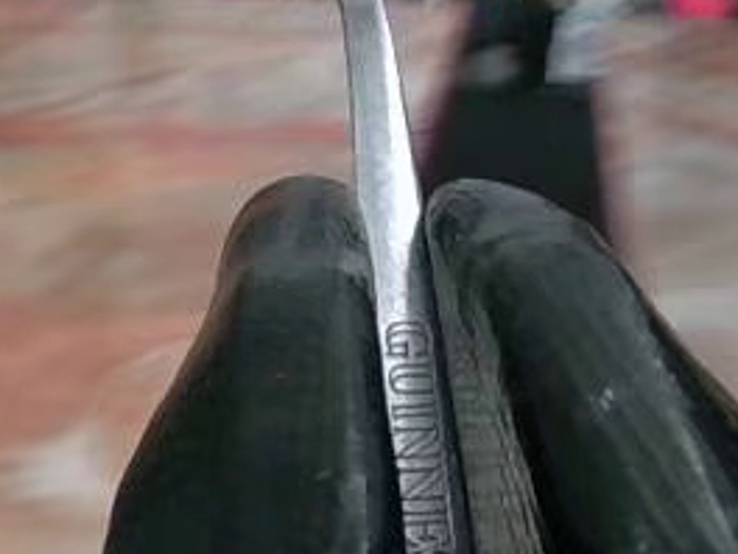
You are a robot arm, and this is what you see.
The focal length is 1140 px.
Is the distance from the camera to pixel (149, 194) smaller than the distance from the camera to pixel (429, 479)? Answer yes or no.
No
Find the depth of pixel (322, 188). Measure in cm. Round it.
9
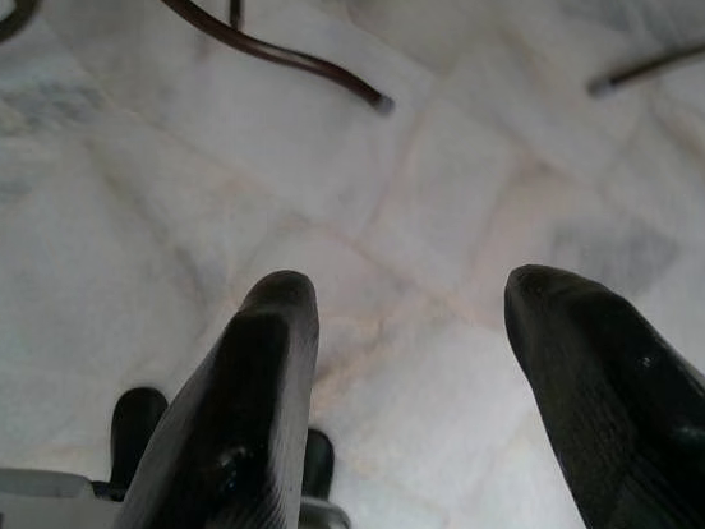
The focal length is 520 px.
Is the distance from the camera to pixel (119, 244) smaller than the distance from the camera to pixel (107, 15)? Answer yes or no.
Yes
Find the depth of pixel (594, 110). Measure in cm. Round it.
79
